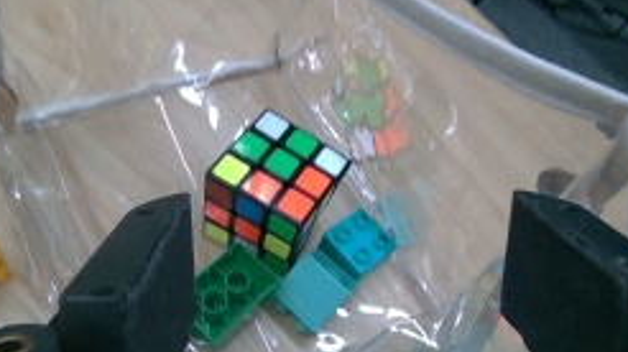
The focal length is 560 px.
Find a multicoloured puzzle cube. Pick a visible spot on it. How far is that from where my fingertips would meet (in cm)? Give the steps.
Where the fingertips would meet: pixel (346, 224), depth ~ 11.2 cm
Multicoloured puzzle cube: pixel (279, 172), depth ~ 28.2 cm
Ahead = object depth - fingertip depth = 28.2 - 11.2 = 17.0 cm
Right of the fingertips ~ -2.1 cm
Down from the fingertips ~ -1.6 cm
Total distance = sqrt(ahead**2 + right**2 + down**2) = sqrt(17.0**2 + (-2.1)**2 + (-1.6)**2) = 17.2 cm
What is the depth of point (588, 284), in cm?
7.6
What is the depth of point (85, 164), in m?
0.326
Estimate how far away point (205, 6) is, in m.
0.426
